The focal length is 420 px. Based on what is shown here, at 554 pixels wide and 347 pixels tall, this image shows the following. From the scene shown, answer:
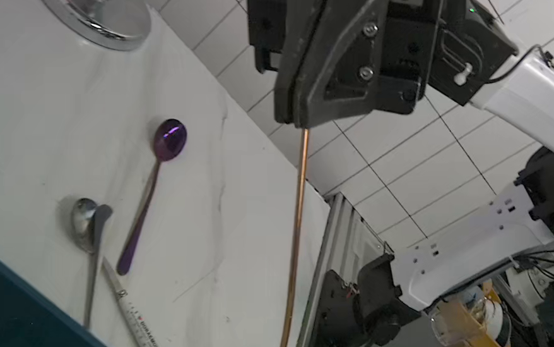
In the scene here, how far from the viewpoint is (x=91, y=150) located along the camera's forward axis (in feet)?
1.641

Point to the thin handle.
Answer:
(298, 230)

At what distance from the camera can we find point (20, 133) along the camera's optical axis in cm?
45.3

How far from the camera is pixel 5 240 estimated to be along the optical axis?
396 millimetres

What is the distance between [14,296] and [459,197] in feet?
2.296

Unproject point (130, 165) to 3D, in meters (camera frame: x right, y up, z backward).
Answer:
(-0.162, 0.010, -0.529)

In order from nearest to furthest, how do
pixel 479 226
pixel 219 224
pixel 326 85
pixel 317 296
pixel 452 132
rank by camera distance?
pixel 326 85 < pixel 479 226 < pixel 219 224 < pixel 317 296 < pixel 452 132

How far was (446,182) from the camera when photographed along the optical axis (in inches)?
30.31

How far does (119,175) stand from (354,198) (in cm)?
46.4

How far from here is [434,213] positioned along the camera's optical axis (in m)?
0.807

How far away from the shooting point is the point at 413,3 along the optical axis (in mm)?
195

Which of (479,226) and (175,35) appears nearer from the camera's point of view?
(479,226)

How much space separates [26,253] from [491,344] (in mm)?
901

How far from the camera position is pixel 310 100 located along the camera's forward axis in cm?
16.3

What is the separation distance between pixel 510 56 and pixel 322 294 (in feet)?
1.459

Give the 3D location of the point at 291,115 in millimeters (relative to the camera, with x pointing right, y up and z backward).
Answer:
(7, 22, -167)

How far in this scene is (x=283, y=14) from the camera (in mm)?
205

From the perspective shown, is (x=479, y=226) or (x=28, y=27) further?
(x=28, y=27)
